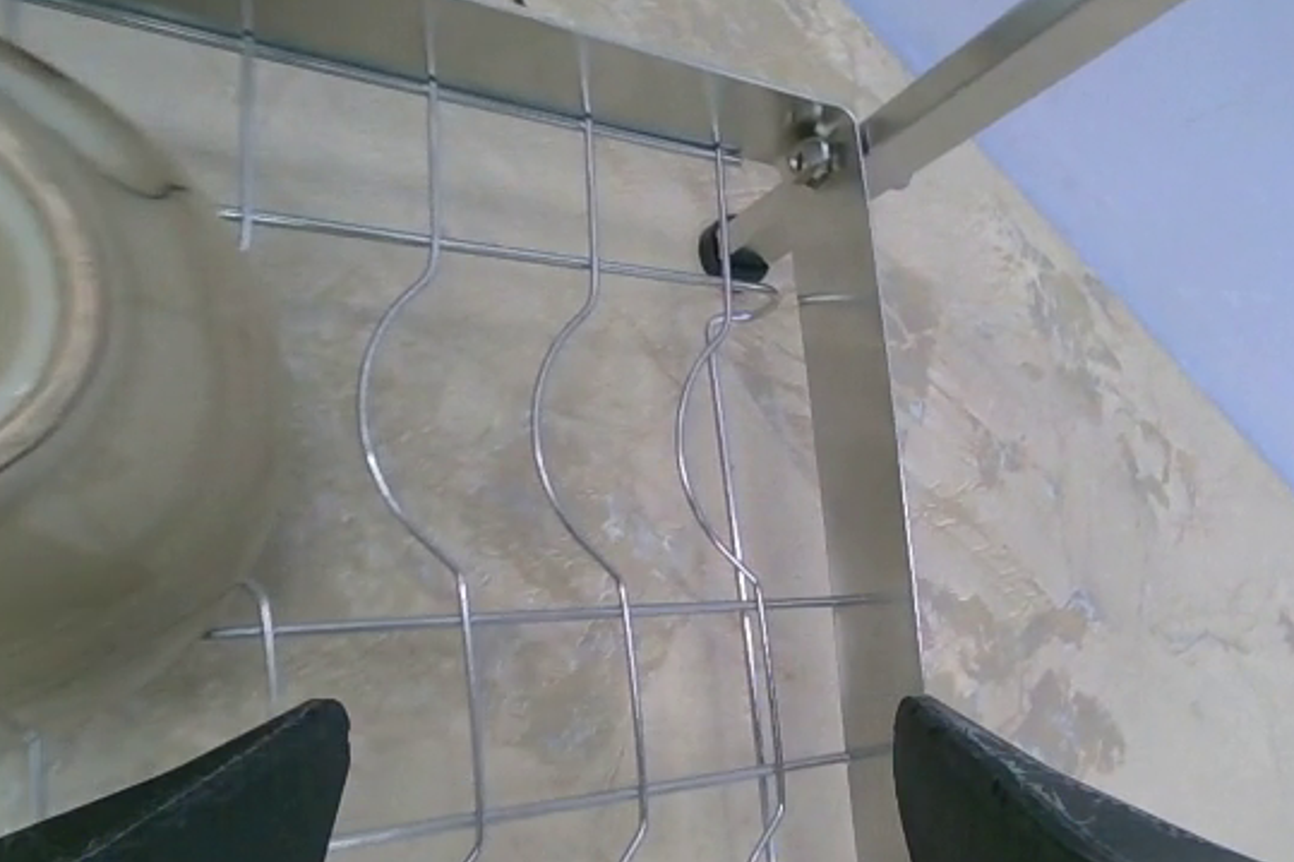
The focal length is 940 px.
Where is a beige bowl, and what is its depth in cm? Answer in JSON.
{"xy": [85, 368], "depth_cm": 11.2}
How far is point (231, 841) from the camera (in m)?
0.108
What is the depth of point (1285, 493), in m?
0.466
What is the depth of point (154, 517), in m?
0.129
